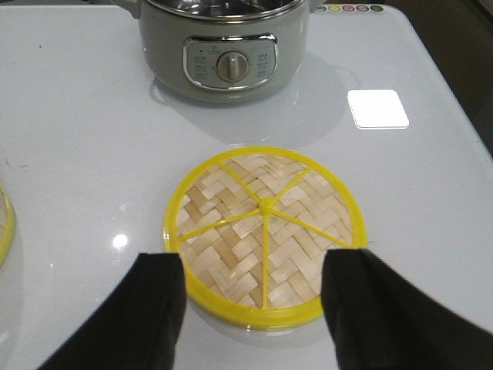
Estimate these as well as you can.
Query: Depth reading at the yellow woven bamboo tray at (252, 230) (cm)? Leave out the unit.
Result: 38.7
